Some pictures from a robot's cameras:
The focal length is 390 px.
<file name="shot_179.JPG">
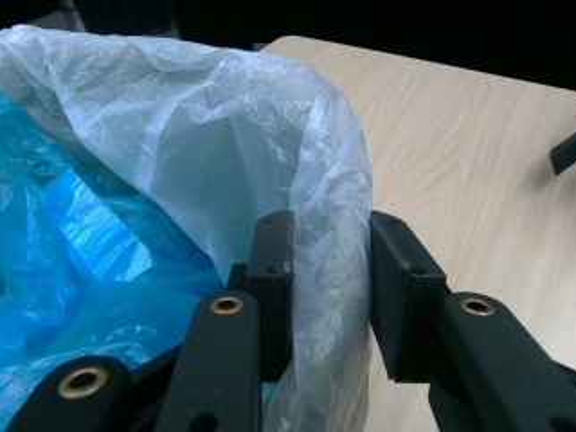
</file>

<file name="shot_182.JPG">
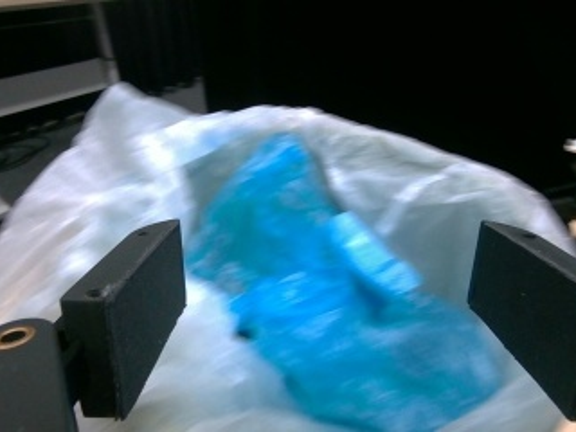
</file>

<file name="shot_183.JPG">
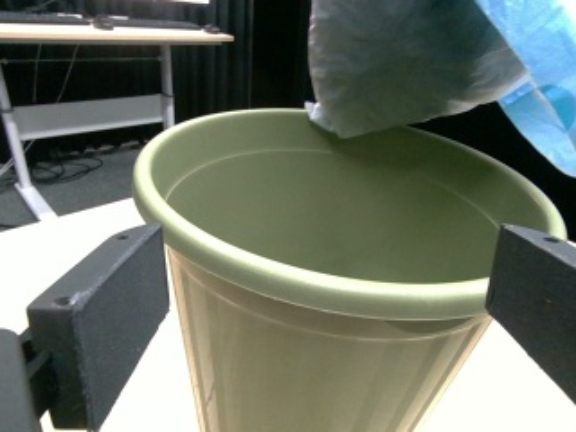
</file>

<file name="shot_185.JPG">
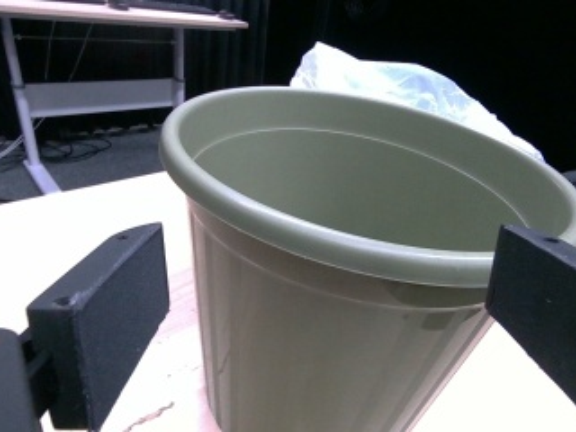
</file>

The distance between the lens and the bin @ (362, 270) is 12 cm.
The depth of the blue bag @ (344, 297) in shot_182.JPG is 19 cm.
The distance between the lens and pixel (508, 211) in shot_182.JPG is 20 cm.
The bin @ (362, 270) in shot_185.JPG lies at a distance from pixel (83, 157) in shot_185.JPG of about 232 cm.
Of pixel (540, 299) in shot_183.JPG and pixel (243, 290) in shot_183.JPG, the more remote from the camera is pixel (243, 290) in shot_183.JPG.
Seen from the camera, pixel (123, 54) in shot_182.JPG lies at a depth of 223 cm.
